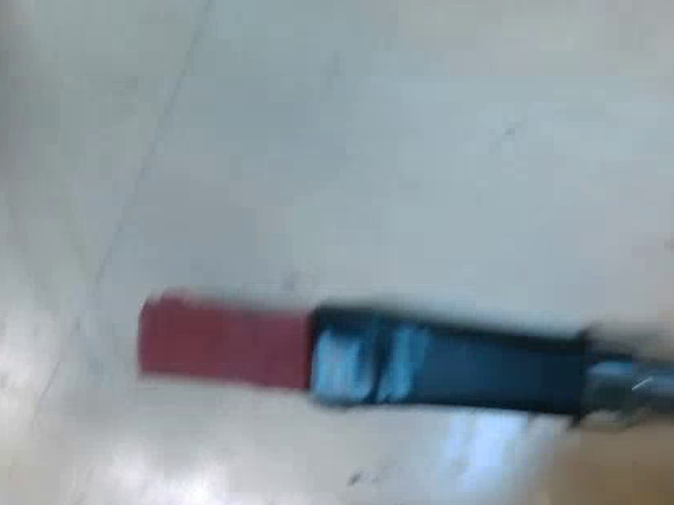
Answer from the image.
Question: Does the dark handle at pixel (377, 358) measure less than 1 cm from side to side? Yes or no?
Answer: no

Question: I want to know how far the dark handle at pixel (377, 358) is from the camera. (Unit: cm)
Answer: 24.5 cm

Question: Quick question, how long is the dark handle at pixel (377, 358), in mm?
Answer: 67 mm

